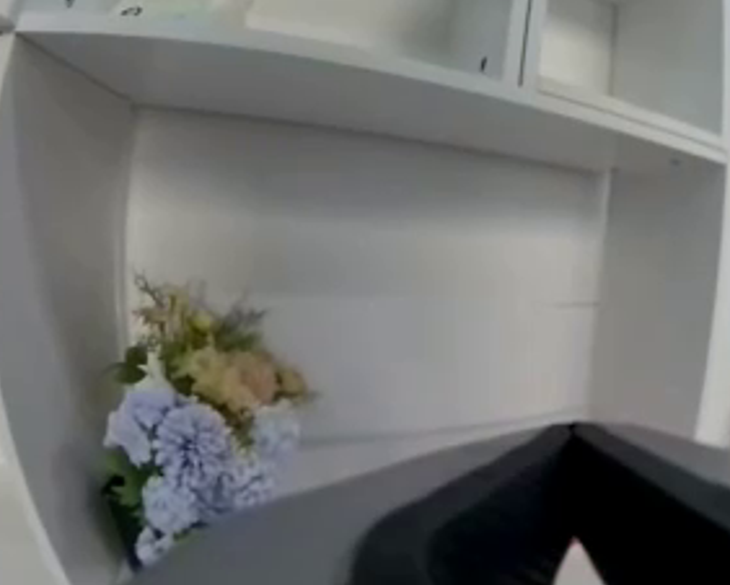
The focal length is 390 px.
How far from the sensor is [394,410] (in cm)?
57.9

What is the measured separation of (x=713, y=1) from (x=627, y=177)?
0.290 metres

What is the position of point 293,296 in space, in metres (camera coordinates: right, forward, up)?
(-0.091, 0.543, -0.005)

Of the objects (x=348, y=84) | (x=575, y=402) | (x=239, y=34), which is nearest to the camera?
(x=239, y=34)

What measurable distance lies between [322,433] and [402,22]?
1.864 feet

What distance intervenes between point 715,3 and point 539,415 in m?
0.683

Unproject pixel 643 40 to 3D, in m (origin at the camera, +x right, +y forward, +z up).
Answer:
(0.380, 0.401, 0.384)

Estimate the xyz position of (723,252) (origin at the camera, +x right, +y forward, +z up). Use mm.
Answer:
(400, 317, 35)

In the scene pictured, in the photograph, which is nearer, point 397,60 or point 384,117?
point 397,60

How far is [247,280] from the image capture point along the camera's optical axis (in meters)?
0.535

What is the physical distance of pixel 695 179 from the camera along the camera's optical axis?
347 millimetres

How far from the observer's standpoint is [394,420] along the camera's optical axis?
1.905ft

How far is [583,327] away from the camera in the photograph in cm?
58.5

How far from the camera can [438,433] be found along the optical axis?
0.590 m

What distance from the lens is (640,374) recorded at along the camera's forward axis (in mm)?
466

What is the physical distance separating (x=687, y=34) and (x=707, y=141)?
18.3cm

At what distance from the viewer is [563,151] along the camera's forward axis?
0.417 meters

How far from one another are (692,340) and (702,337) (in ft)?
0.058

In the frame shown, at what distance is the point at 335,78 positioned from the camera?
0.984 ft

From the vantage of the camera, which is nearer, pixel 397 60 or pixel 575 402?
pixel 397 60

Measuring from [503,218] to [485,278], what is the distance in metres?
0.093

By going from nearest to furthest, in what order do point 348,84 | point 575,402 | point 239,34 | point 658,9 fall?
point 239,34, point 348,84, point 658,9, point 575,402

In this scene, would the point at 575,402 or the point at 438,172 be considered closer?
the point at 438,172
